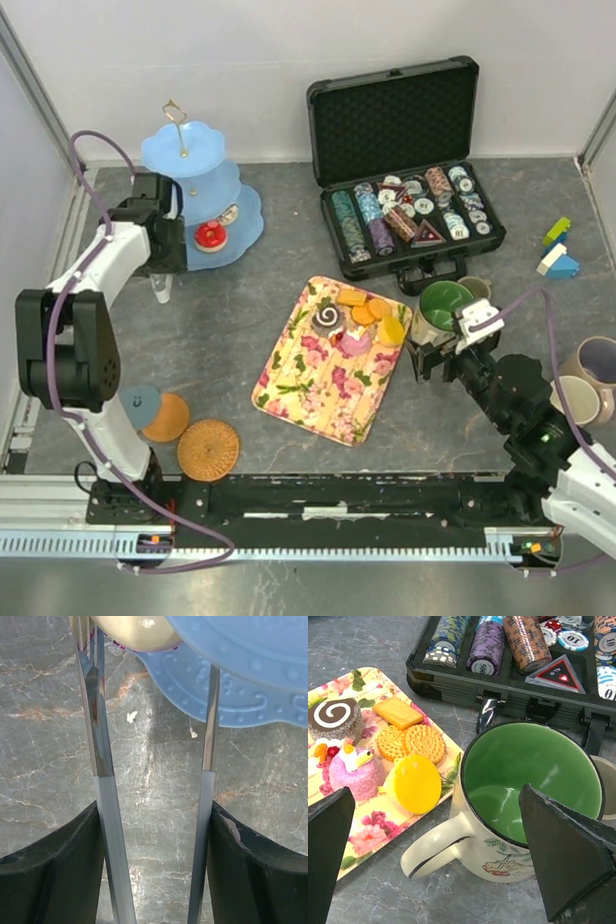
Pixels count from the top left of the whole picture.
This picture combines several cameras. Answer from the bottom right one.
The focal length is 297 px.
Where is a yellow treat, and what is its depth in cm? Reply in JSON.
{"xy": [414, 784], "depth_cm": 27.4}
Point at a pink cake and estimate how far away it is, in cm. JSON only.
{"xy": [356, 772], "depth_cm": 28.4}
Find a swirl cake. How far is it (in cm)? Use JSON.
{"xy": [333, 716], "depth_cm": 31.1}
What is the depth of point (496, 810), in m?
0.300
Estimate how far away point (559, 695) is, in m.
0.328
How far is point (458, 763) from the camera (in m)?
0.328
